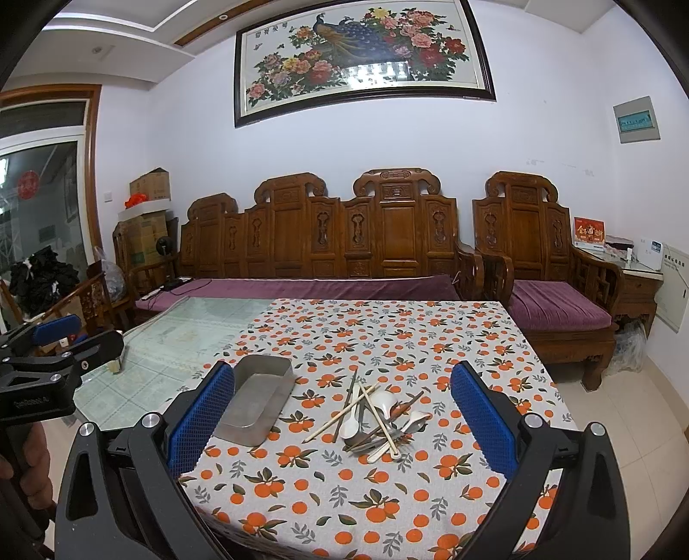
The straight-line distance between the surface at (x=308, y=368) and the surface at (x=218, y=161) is 1.87 m.
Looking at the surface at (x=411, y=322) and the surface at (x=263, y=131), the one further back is the surface at (x=263, y=131).
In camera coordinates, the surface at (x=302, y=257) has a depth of 1.67 m.
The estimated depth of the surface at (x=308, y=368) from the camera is 0.60 m.
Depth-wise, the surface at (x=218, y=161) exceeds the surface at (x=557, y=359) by 0.88 m.
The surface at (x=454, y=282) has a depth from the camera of 1.33 m.
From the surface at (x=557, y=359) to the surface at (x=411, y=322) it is 0.77 m.
